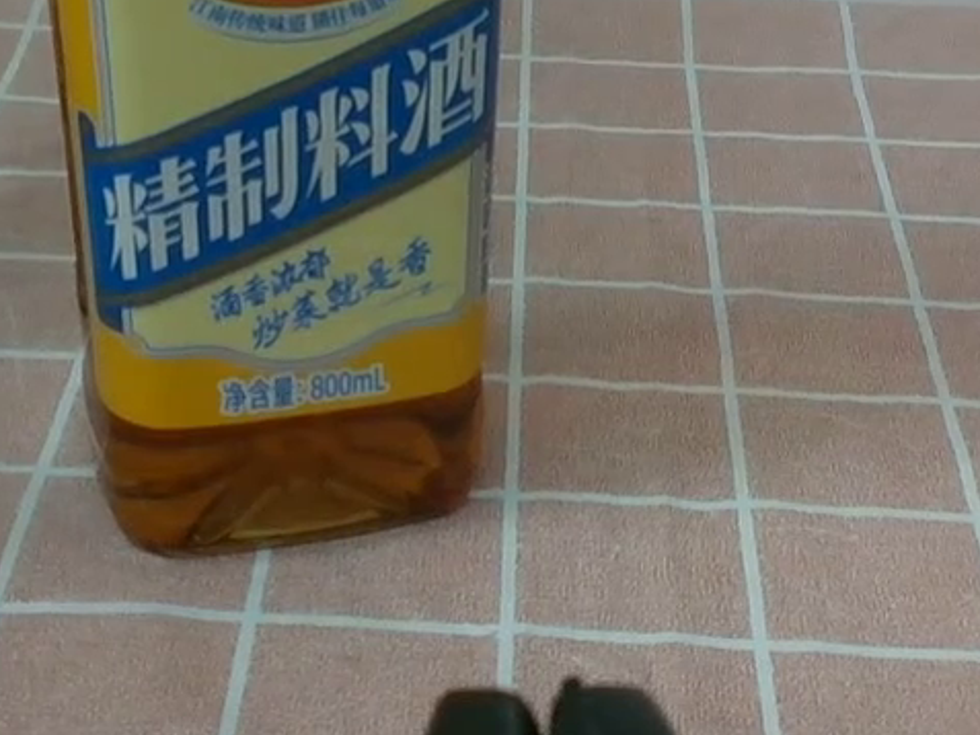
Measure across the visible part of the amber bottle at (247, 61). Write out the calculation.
Actual size ~ 8.5 cm
Opposite edges: (56, 61), (498, 61)
Size in pixels = 498 - 56 = 442 px
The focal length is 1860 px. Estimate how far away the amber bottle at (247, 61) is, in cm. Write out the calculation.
Depth = focal length * actual size / size in pixels = 1860 * 8.5 / 442 = 35.8 cm
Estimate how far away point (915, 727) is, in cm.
40.2
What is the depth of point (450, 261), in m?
0.394
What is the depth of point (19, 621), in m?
0.417
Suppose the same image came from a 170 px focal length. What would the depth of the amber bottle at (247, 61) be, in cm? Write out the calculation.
Depth = focal length * actual size / size in pixels = 170 * 8.5 / 442 = 3.3 cm
